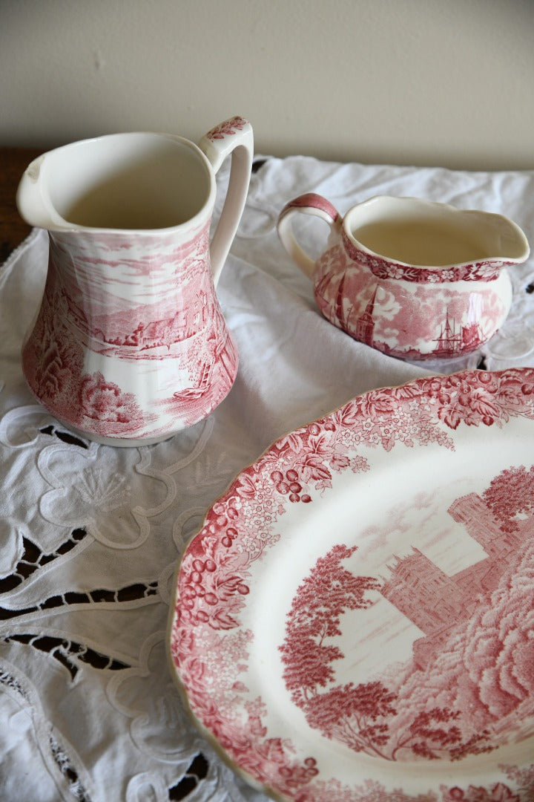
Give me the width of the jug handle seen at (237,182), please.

2.2 cm

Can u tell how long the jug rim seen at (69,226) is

10.3 cm

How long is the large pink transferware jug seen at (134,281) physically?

17.6 cm

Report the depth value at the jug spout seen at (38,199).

60.6 cm

